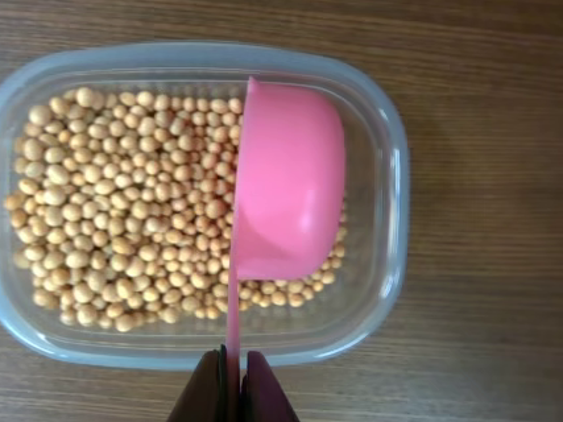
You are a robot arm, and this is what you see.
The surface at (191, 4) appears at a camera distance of 21.8 cm.
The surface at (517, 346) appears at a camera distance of 25.8 cm.
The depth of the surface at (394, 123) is 16.2 cm.
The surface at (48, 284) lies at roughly 15.3 cm from the camera.
